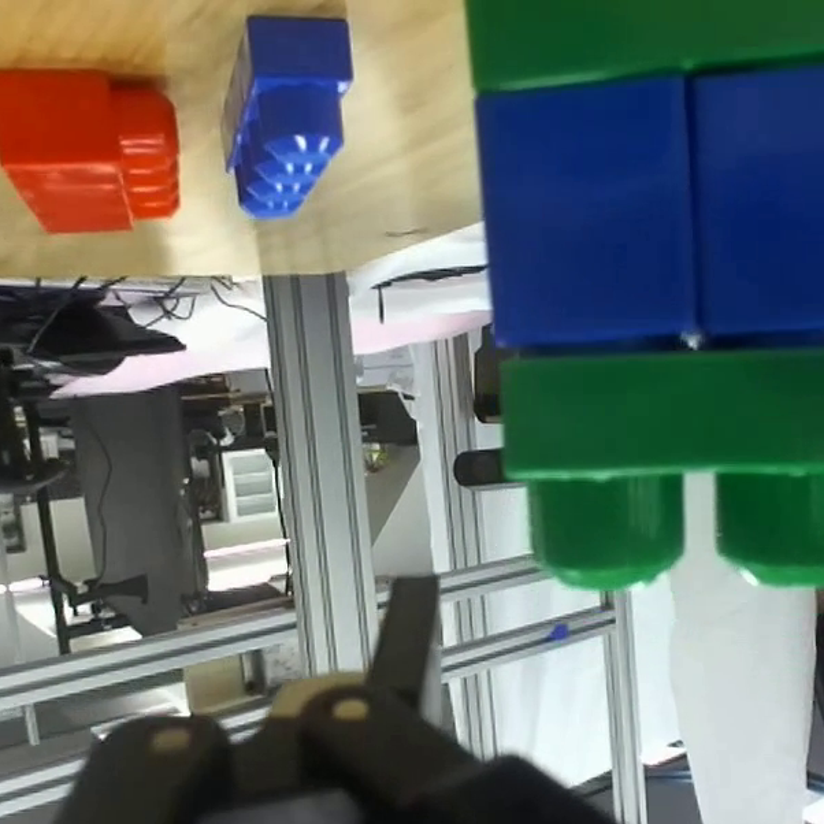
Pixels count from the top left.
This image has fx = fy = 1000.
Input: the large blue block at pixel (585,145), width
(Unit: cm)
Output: 3.1 cm
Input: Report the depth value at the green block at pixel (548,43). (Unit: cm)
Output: 15.0 cm
